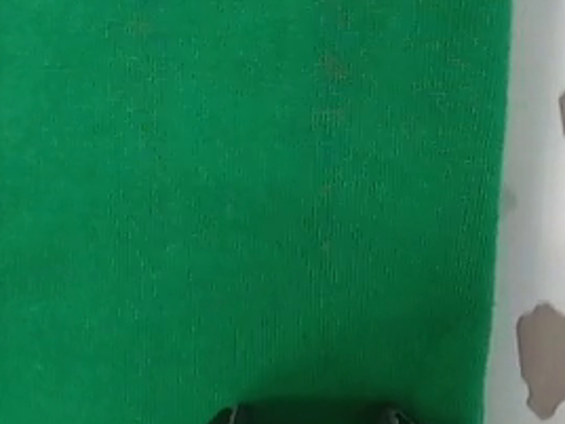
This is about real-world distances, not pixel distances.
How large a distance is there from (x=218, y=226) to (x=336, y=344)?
28 millimetres

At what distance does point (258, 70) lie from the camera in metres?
0.132

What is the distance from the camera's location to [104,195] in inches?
5.73

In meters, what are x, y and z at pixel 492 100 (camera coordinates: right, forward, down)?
(0.031, 0.124, -0.016)

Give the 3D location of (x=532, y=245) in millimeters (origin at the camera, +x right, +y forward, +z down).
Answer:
(40, 132, 5)

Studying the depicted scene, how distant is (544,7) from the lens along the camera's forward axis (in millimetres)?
123

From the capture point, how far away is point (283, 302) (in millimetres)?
139

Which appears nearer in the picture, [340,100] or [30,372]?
[340,100]

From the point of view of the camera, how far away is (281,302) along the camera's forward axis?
0.139 meters

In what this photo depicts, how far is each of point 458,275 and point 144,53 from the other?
6.1cm

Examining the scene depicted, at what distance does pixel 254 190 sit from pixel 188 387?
1.53 inches

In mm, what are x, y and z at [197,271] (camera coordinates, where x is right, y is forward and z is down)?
(-14, 143, 10)

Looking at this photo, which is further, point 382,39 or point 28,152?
point 28,152

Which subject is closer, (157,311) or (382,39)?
(382,39)

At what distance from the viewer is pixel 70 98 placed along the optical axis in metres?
0.144

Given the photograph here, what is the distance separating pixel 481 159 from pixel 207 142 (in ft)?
0.143

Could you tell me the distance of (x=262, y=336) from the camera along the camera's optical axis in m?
0.142

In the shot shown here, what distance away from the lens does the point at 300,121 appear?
0.132m

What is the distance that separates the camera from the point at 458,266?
0.427 ft

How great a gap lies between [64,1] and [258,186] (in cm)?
4.3
